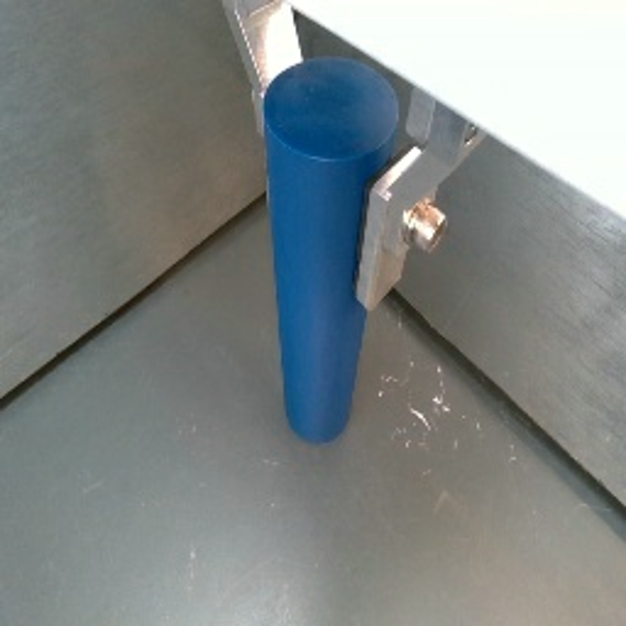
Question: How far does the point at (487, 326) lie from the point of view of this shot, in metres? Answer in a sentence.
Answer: The camera is separated from the point at (487, 326) by 0.230 m.

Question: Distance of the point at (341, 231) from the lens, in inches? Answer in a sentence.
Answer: From the lens, the point at (341, 231) is about 5.0 in away.

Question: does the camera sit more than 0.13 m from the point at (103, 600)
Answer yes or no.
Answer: Yes.

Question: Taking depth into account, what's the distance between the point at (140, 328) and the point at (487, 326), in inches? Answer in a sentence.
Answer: The estimated distance from the point at (487, 326) to the point at (140, 328) is 8.9 in.

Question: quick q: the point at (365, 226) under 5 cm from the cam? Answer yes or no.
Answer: No.

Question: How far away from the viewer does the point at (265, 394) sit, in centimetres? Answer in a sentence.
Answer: The camera sees the point at (265, 394) at a depth of 23.9 cm.

